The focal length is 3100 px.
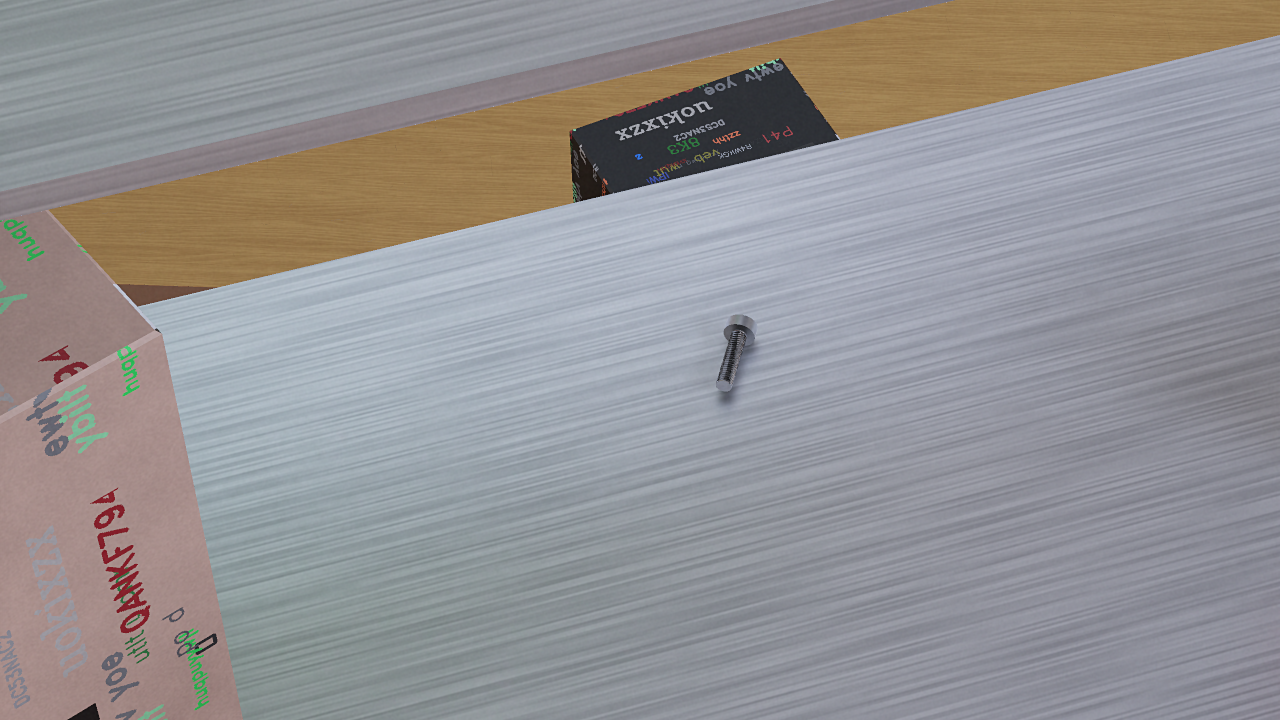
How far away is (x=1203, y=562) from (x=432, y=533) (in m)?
0.173

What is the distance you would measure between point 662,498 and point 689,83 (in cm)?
168.9

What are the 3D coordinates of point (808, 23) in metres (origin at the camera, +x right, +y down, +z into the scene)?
(0.025, -0.050, 0.460)

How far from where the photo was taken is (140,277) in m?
2.258

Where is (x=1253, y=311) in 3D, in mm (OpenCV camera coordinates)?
(147, -12, 741)

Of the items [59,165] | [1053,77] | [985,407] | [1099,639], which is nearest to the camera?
[59,165]

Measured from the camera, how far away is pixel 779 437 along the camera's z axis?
71.9 cm

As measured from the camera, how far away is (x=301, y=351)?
74.0 centimetres

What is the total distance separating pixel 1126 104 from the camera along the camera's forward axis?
78.9cm

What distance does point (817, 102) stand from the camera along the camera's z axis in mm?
2362

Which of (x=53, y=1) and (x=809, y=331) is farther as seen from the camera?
(x=809, y=331)

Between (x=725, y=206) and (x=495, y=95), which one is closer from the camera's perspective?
(x=495, y=95)

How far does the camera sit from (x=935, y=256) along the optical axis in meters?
0.756

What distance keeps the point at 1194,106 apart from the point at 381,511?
0.237 metres

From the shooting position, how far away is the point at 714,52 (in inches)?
18.06

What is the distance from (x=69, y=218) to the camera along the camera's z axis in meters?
2.299

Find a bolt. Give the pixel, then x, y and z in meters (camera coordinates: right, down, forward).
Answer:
[737, 339], at (0.023, -0.005, 0.732)

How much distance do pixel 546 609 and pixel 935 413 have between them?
0.345 feet
